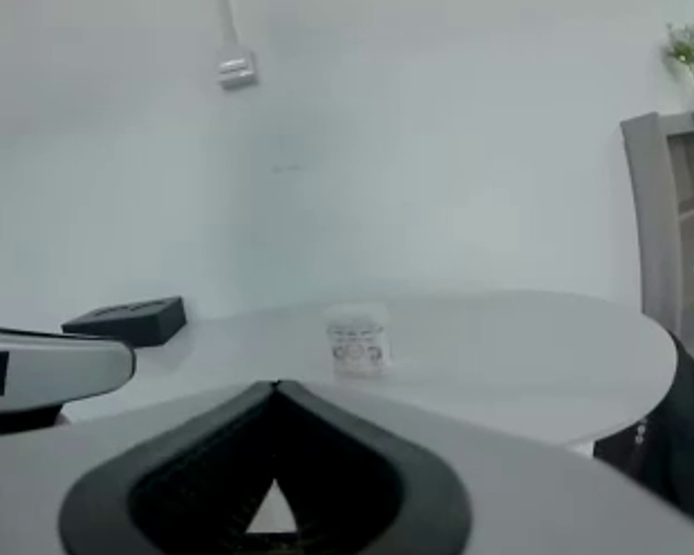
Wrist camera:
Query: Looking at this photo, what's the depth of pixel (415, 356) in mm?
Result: 459 mm.
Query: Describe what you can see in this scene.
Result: A dark gripper reaches over pale, rounded tabletops towards a small whitish object with printed markings, and a dark box sits off to the left. Behind them is a plain pale wall with a small white fitting high up. On the right are part of a grey chair-like frame and a bit of greenery.
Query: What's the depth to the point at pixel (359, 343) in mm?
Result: 398 mm.
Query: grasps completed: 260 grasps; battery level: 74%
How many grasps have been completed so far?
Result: 260 grasps
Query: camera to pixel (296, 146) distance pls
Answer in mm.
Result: 712 mm.
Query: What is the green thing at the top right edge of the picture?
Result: It is some leafy greenery, probably part of a plant.
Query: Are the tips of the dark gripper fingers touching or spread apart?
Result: The tips of the gripper fingers are touching.
